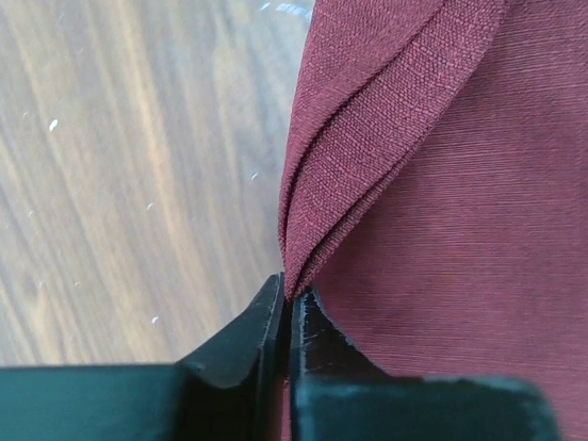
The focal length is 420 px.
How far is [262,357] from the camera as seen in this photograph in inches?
3.19

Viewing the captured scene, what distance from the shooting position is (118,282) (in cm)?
21.7

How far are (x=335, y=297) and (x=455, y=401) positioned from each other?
0.136 metres

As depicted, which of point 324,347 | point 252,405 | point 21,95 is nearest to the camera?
point 252,405

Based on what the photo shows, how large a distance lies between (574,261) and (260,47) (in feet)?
0.458

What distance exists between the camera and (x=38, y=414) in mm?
32

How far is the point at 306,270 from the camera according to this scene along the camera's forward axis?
4.91 inches

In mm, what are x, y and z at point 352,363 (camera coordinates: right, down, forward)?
(11, 27, 76)

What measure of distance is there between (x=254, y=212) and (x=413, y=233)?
0.069m

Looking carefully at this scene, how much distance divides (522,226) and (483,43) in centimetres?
6.2

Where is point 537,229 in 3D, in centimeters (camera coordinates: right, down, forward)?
(8.3, 0.3, 13.6)

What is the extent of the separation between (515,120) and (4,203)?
259 mm

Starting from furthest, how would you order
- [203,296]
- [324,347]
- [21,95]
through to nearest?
[21,95], [203,296], [324,347]

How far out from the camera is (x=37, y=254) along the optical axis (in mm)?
237

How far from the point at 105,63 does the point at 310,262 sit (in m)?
0.144

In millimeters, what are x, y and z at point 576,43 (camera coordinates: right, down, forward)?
(86, -54, 120)

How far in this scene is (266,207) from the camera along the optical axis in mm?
178

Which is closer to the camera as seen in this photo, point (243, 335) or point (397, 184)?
point (243, 335)

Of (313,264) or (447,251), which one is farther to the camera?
(447,251)

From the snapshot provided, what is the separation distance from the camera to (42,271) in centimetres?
23.8

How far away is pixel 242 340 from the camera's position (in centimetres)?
8.9

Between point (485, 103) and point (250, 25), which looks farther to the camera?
point (250, 25)

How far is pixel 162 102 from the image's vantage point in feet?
0.616
